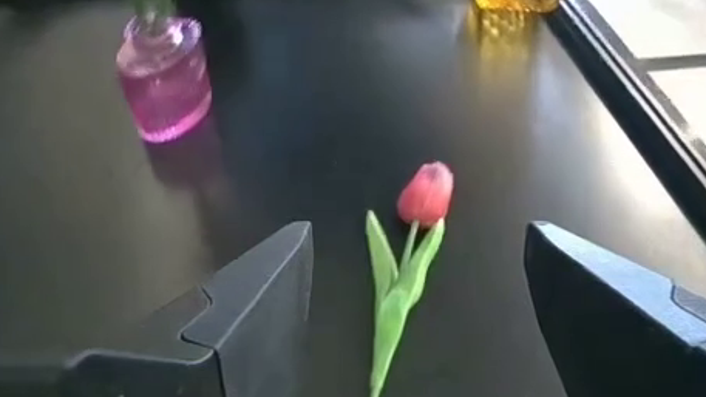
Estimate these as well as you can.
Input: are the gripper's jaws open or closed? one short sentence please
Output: the gripper's jaws are open.
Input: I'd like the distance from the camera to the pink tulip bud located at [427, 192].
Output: about 0.337 m
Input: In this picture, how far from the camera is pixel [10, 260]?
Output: about 0.318 m
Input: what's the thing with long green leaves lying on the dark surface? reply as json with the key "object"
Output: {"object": "tulip"}
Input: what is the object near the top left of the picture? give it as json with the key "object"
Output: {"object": "glass vase"}
